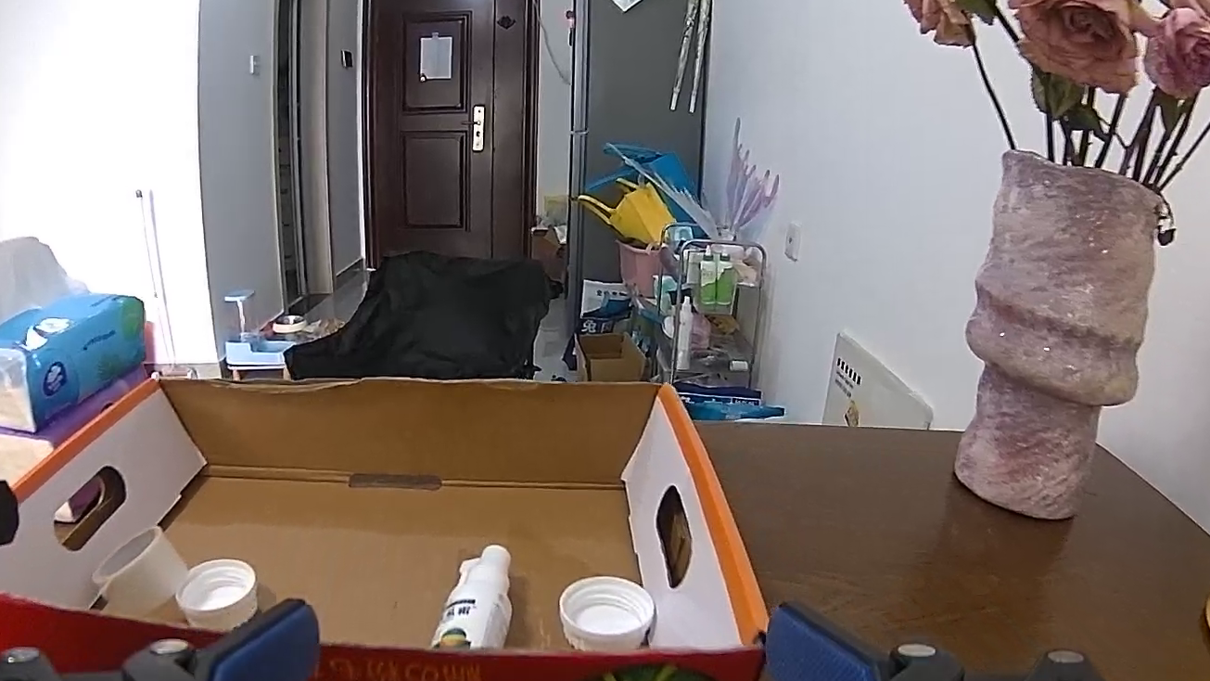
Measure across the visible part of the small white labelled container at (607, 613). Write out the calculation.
Actual span ≈ 4.2 cm
Opposite edges: (560, 614), (655, 614)
Span in pixels = 655 − 560 = 95 px
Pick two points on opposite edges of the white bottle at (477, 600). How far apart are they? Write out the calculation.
Actual span ≈ 2.7 cm
Opposite edges: (452, 591), (512, 613)
Span in pixels = √((512 − 452)² + (613 − 591)²) = 64 px
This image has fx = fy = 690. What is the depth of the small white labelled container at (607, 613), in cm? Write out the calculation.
Distance from the camera = focal length × actual span / span in pixels = 690 × 4.2 / 95 = 30.5 cm
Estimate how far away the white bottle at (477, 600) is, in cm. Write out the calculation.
Distance from the camera = focal length × actual span / span in pixels = 690 × 2.7 / 64 = 29.1 cm
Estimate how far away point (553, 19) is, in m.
3.887
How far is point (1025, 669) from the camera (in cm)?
27.0
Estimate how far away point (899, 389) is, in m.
1.106
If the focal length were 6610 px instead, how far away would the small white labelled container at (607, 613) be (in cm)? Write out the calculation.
Distance from the camera = focal length × actual span / span in pixels = 6610 × 4.2 / 95 = 292.2 cm
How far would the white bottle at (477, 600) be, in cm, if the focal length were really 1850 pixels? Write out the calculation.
Distance from the camera = focal length × actual span / span in pixels = 1850 × 2.7 / 64 = 78.0 cm
